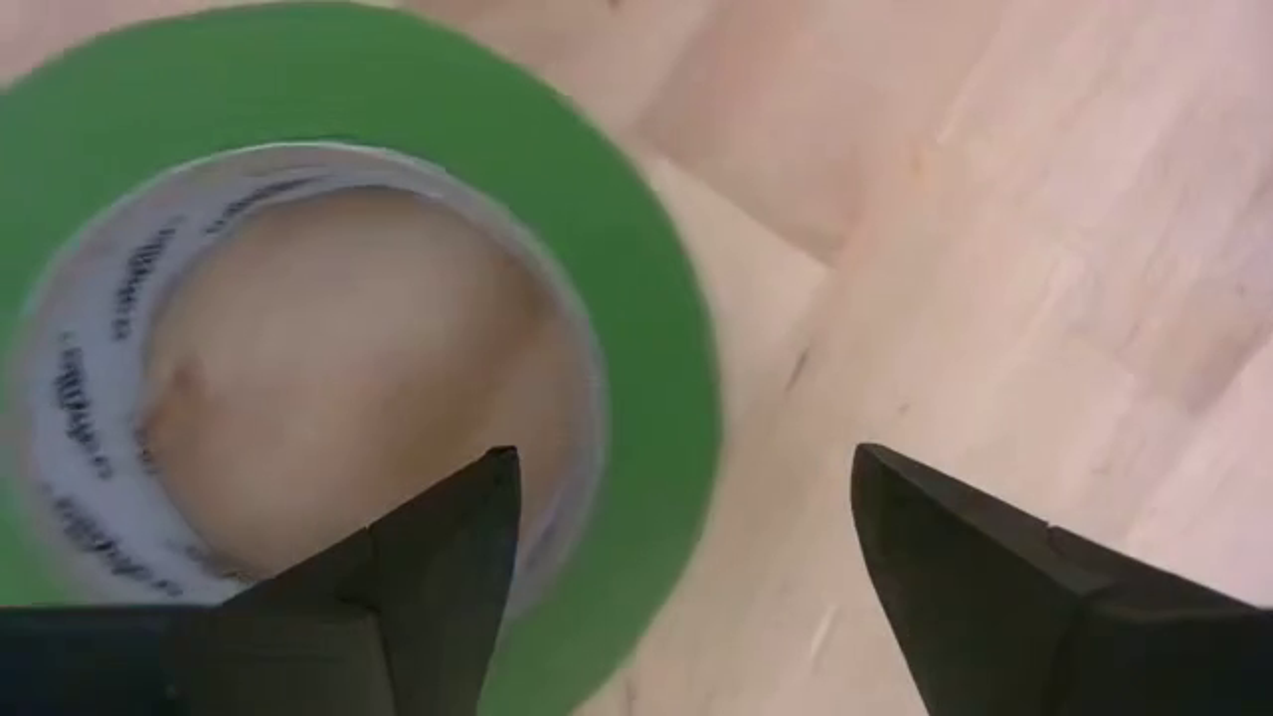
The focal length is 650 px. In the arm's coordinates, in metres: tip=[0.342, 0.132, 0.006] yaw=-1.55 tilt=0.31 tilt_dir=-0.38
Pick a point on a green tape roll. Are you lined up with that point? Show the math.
Green tape roll: pixel (299, 358)
Where the gripper would land: (692, 472)
Gap right in the image ≈ -0.069 m
Gap up in the image ≈ 0.018 m
Image right, in the arm's axes = (cos(yaw), sin(yaw)) = (cos(-1.55), sin(-1.55)) = (0.021, -1.000)
Image up, in the arm's axes = (-sin(yaw), cos(yaw)) = (1.000, 0.021)
Move = gap right * image right + gap up * image up = -0.069 * (0.021, -1.000) + 0.018 * (1.000, 0.021) = (0.017, 0.069) m
New position = tip + move = (0.342, 0.132) + (0.017, 0.069) = (0.359, 0.201) m
Length of the move = sqrt(0.017^2 + 0.069^2) = 0.071 m
Lined up (within 0.02 m)? 0.071 >= 0.02, so no
